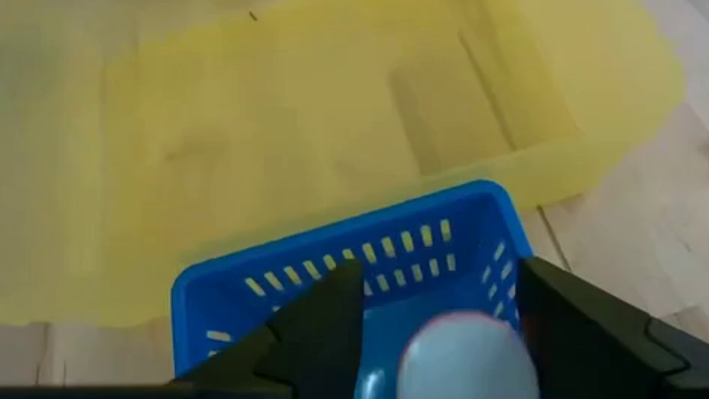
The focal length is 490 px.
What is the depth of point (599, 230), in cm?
20.7
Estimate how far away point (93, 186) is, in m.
0.24
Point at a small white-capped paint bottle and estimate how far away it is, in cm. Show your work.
Pixel: (469, 383)
Endpoints: (397, 390), (538, 390)
Apparent span = 538 − 397 = 141 px
Real span ≈ 2.7 cm
Distance = focal length × real span ÷ apparent span = 490 × 2.7 ÷ 141 = 9.4 cm
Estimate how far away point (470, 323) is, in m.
0.10
